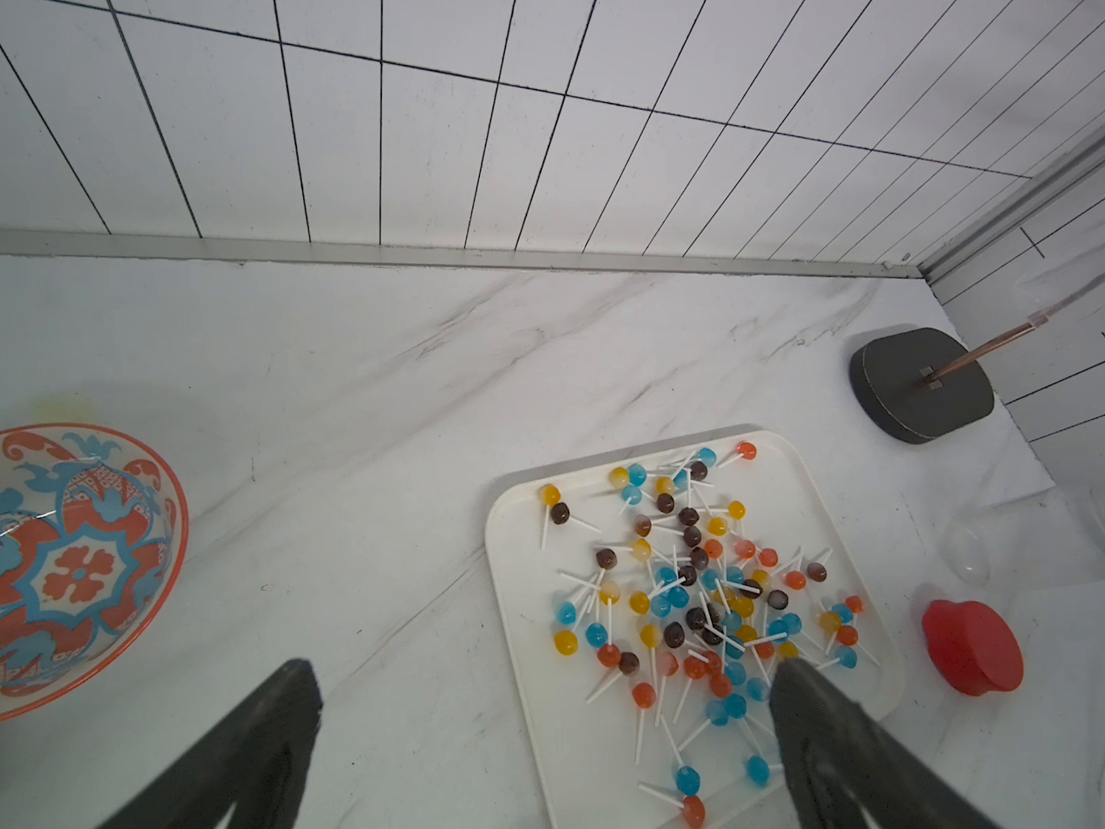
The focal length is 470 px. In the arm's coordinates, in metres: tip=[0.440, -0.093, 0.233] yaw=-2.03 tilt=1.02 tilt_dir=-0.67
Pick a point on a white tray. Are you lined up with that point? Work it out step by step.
White tray: at (583, 738)
Spot straight below the gripper: (420, 691)
Offset right in the image ≈ 0.101 m
Offset up in the image ≈ -0.023 m
Image right, in the arm's axes = (cos(yaw), sin(yaw)) = (cos(-2.03), sin(-2.03)) = (-0.443, -0.896)
Image up, in the arm's axes = (-sin(yaw), cos(yaw)) = (0.896, -0.443)
Move = offset right * image right + offset up * image up = 0.101 * (-0.443, -0.896) + (-0.023) * (0.896, -0.443) = (-0.065, -0.080) m
Goal = tip + move = (0.440, -0.093) + (-0.065, -0.080) = (0.375, -0.173) m
Distance to move = sqrt((-0.065)^2 + (-0.080)^2) = 0.103 m
Lined up (within 0.02 m)? 0.103 >= 0.02, so no
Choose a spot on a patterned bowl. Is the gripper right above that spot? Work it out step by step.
Patterned bowl: at (16, 554)
Spot straight below the gripper: (420, 691)
Offset right in the image ≈ -0.203 m
Offset up in the image ≈ 0.057 m
Image right, in the arm's axes = (cos(yaw), sin(yaw)) = (cos(-2.03), sin(-2.03)) = (-0.443, -0.896)
Image up, in the arm's axes = (-sin(yaw), cos(yaw)) = (0.896, -0.443)
Move = offset right * image right + offset up * image up = -0.203 * (-0.443, -0.896) + 0.057 * (0.896, -0.443) = (0.141, 0.157) m
Goal = tip + move = (0.440, -0.093) + (0.141, 0.157) = (0.581, 0.064) m
Distance to move = sqrt(0.141^2 + 0.157^2) = 0.211 m
Lined up (within 0.02 m)? 0.211 >= 0.02, so no
